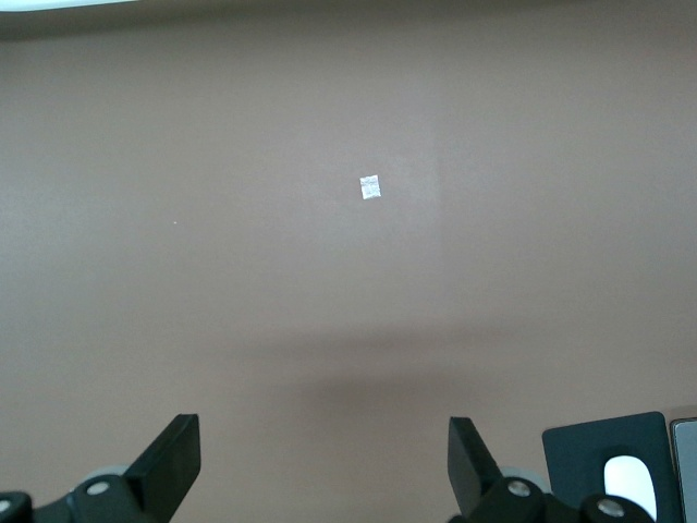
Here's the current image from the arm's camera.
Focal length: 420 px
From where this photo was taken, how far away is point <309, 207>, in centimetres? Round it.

58

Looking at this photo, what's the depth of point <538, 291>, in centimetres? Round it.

56

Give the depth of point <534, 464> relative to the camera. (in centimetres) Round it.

58

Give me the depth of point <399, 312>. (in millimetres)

579

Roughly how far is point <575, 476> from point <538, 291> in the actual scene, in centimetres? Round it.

26

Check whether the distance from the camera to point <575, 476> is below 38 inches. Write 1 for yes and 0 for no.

1

